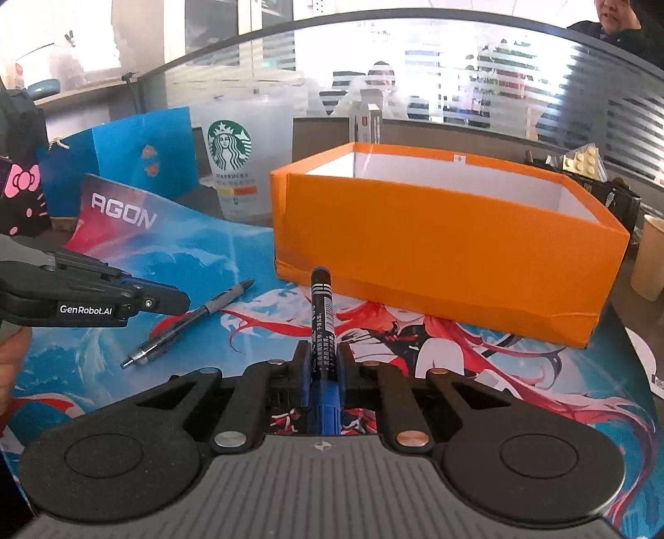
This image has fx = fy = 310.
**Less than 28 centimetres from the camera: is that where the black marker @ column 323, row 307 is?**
Yes.

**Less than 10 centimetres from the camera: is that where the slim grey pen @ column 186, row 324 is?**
No.

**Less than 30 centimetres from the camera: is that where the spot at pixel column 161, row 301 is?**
Yes.

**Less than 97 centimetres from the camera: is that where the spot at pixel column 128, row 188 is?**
Yes.

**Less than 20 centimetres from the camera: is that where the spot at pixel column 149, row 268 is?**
No.

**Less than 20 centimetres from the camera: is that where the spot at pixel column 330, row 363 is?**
Yes.

